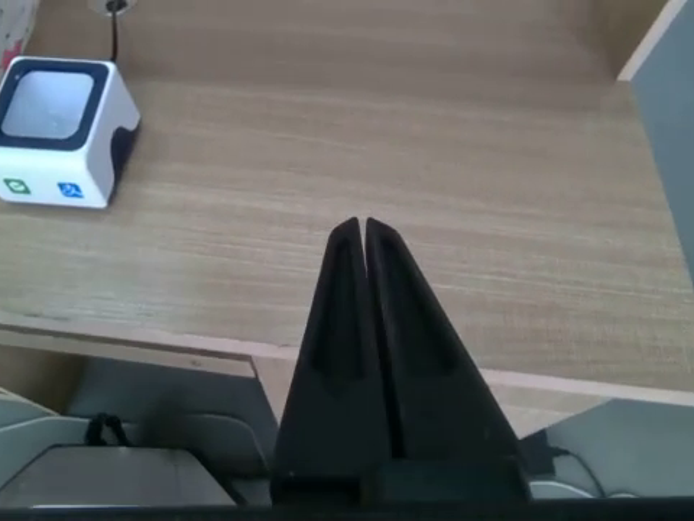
Along the optical axis, what's the offset from the surface at <505, 214> to the surface at <15, 359>?
41 cm
In terms of distance from the camera, by what margin does the surface at <660, 459> exceed the surface at <415, 141>?
60 cm
Is the surface at <553, 272> or the surface at <172, 410> the nearer one?
The surface at <553, 272>
